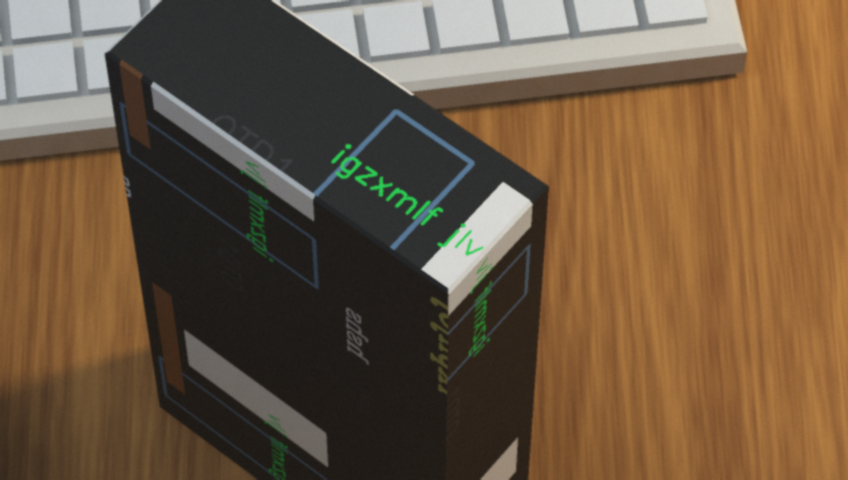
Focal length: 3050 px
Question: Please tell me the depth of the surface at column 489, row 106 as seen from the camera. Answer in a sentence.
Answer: The surface at column 489, row 106 lies at roughly 830mm from the camera.

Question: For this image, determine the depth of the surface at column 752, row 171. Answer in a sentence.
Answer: The camera's distance to the surface at column 752, row 171 comes out to 820mm.

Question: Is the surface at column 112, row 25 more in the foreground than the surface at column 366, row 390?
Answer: No

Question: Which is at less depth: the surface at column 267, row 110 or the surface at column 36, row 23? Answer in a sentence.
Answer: Of the two, the surface at column 267, row 110 and the surface at column 36, row 23, the one nearest the camera is the surface at column 267, row 110.

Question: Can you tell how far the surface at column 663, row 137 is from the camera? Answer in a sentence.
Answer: Relative to the camera, the surface at column 663, row 137 sits at a depth of 825mm.

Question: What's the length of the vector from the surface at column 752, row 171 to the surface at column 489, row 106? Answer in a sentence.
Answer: The segment joining the surface at column 752, row 171 and the surface at column 489, row 106 has a length of 74mm.

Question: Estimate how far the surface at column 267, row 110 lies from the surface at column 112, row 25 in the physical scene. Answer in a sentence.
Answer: Measured in 3D, the distance from the surface at column 112, row 25 to the surface at column 267, row 110 is 197mm.

